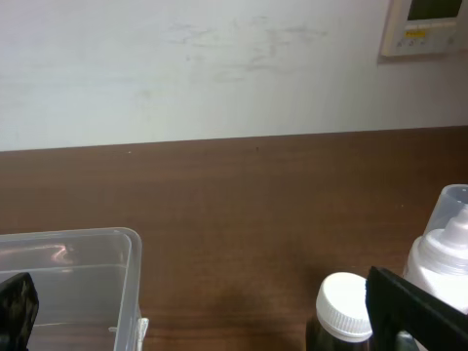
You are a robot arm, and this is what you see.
the translucent white bottle seen at (449, 252) along-axis distance ahead of gripper = 77 mm
the translucent white bottle seen at (449, 252) lateral offset from jaws = right by 152 mm
